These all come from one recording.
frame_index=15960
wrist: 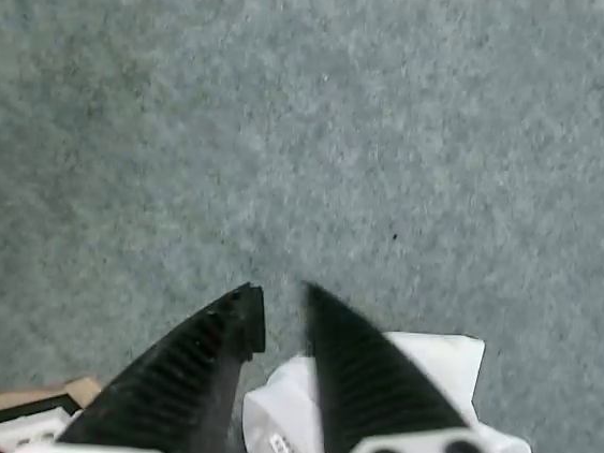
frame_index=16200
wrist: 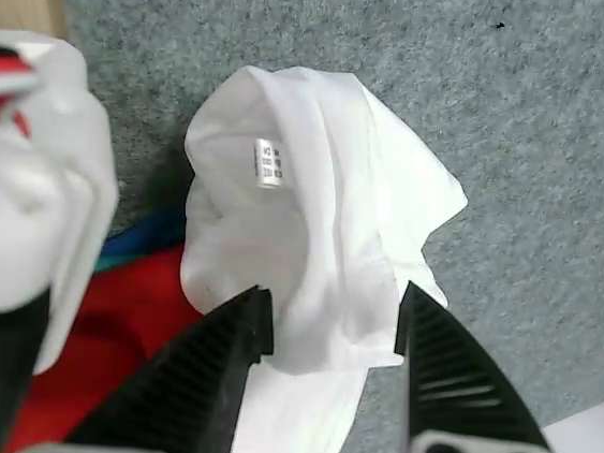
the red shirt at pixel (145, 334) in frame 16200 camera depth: 165 mm.
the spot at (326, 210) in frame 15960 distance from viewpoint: 267 mm.
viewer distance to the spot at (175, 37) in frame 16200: 165 mm.
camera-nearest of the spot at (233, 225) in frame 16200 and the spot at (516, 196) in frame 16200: The spot at (233, 225) in frame 16200.
